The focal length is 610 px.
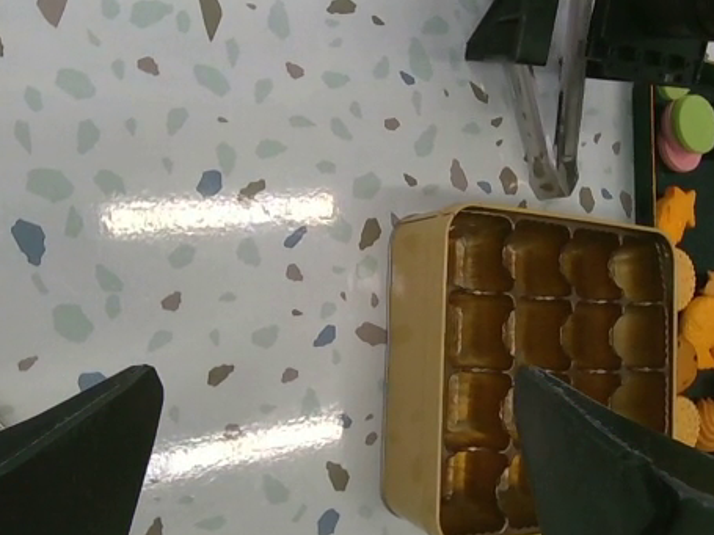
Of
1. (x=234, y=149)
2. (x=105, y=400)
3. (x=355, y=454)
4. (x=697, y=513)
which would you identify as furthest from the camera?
(x=355, y=454)

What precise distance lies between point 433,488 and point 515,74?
26.5 cm

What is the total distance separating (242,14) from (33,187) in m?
0.141

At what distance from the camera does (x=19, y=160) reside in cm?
28.2

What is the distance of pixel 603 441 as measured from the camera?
0.307 ft

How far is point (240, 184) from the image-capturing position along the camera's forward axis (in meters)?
0.327

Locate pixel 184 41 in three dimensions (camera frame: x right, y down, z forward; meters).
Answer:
(-0.089, -0.117, 0.318)

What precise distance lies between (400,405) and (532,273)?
106 millimetres

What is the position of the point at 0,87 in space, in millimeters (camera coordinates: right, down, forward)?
(-163, -82, 280)

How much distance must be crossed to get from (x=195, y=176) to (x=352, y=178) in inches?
3.52

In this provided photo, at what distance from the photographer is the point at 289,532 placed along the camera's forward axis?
0.328 metres

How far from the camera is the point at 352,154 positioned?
1.167 ft

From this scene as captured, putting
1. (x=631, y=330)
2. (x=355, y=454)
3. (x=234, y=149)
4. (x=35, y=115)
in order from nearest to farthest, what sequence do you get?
(x=35, y=115) < (x=234, y=149) < (x=355, y=454) < (x=631, y=330)

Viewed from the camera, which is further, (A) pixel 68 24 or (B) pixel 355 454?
(B) pixel 355 454

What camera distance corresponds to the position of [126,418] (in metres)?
0.125

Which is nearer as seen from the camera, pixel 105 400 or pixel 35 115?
pixel 105 400

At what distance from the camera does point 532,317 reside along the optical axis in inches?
13.72

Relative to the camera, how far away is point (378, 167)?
363 millimetres

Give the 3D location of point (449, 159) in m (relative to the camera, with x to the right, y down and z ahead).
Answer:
(0.058, -0.068, 0.385)

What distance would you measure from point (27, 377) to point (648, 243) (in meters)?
0.368

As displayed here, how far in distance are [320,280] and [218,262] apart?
0.058 meters

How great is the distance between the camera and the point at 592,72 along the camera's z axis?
341 mm

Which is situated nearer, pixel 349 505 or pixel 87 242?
pixel 87 242
